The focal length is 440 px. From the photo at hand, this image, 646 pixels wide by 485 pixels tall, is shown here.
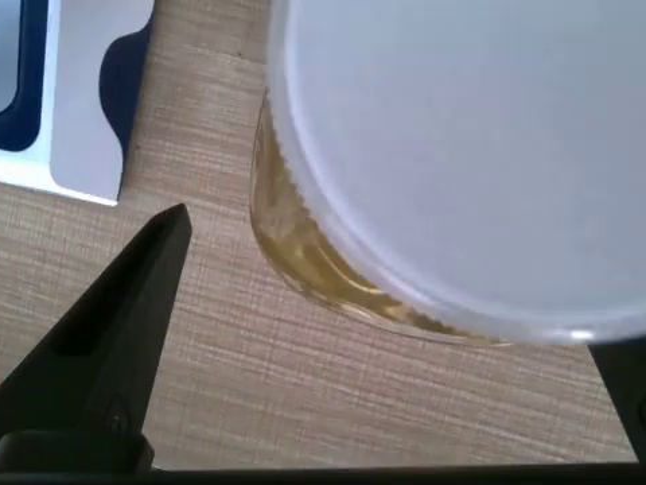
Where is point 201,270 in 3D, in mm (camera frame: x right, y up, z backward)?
(-58, -13, -211)

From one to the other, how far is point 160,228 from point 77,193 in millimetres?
96

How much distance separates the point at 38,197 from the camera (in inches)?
8.53

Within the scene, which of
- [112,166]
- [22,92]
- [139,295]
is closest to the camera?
[139,295]

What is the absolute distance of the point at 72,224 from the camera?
216 mm

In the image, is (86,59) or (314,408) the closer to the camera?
(86,59)

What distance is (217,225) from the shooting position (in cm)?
20.9

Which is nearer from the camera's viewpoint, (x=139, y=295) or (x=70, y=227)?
(x=139, y=295)

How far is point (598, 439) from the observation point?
199 millimetres

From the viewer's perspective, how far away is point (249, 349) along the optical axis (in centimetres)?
21.0

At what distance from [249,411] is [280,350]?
0.110ft

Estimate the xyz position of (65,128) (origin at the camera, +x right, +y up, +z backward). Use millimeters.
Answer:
(-95, 42, -161)

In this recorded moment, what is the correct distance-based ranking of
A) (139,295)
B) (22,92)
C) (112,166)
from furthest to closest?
(112,166) → (22,92) → (139,295)

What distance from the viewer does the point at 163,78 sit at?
8.23 inches

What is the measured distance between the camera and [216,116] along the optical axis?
0.681 ft

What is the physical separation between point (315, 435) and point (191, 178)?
136mm

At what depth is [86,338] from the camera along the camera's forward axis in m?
0.077

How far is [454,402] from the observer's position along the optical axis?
20.3 cm

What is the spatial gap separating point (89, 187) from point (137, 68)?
59mm

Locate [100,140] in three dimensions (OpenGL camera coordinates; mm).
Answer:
(-92, 42, -181)

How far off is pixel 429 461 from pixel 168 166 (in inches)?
7.32
